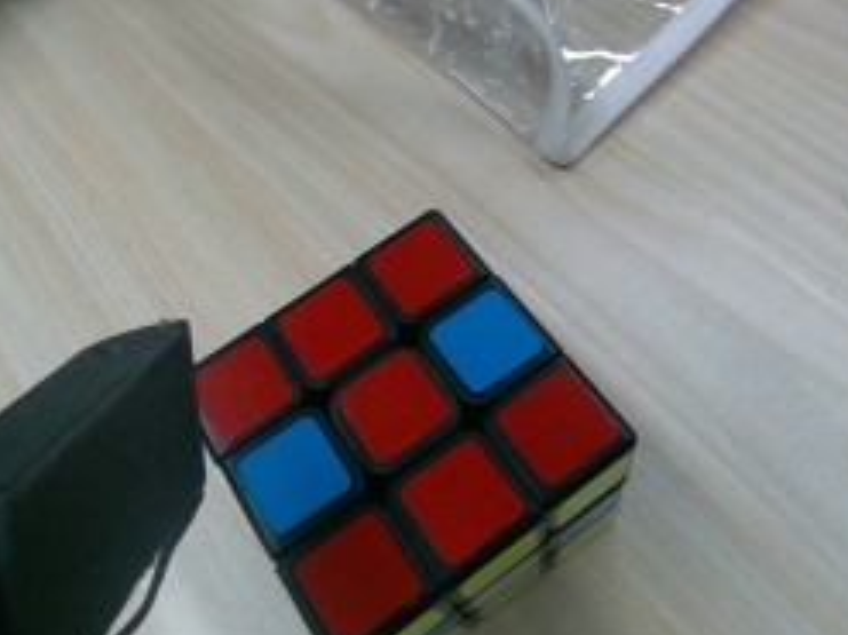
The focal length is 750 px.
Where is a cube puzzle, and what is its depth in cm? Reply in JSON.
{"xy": [424, 444], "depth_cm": 11.7}
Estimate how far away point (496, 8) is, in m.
0.238
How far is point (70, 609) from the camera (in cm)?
6.5
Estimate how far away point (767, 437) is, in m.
0.167
